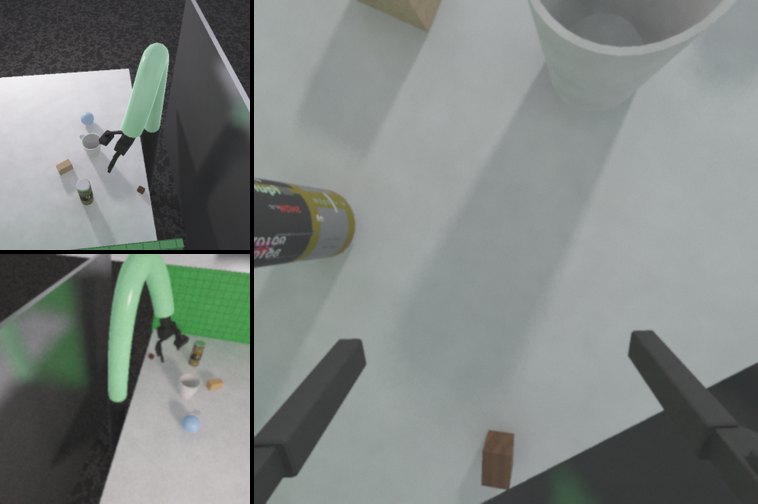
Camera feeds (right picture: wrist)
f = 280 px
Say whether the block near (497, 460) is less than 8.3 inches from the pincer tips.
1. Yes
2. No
1
